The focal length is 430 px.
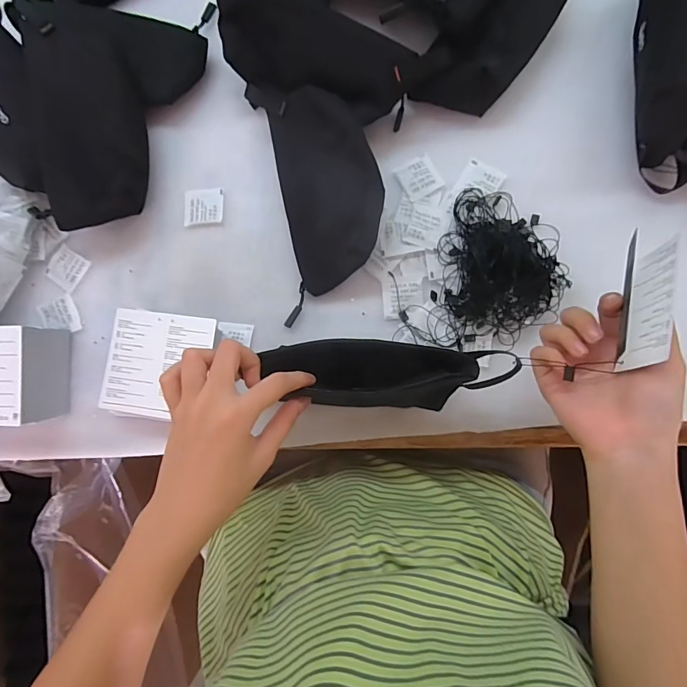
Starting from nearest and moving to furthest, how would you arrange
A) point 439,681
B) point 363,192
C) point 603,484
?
point 439,681
point 603,484
point 363,192

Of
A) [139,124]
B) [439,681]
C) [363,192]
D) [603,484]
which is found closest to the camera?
[439,681]

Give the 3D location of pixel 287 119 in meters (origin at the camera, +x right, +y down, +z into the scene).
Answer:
(-0.053, -0.215, 0.410)

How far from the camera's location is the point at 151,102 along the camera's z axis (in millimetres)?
433

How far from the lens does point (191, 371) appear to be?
0.988 ft

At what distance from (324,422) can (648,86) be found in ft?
1.35

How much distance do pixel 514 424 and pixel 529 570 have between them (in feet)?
0.40

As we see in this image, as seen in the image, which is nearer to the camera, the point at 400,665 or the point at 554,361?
the point at 400,665

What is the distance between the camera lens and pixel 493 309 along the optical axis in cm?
39.3

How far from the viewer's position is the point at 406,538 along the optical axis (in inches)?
13.61

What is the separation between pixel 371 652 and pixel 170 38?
21.93 inches

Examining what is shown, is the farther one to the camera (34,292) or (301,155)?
(34,292)

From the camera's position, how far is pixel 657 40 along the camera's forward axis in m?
0.36

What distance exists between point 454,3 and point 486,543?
17.83 inches

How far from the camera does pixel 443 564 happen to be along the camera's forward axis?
313 millimetres

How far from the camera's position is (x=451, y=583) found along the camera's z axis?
11.89 inches

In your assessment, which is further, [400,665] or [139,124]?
[139,124]

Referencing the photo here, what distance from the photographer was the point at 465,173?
424mm

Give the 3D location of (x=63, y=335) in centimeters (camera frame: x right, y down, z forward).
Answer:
(-28.8, -0.8, 44.0)

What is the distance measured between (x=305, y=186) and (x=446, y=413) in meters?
0.25

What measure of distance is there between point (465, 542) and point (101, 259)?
445 millimetres

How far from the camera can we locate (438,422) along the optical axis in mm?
406

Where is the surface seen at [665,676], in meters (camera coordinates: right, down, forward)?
(0.204, 0.211, 0.271)
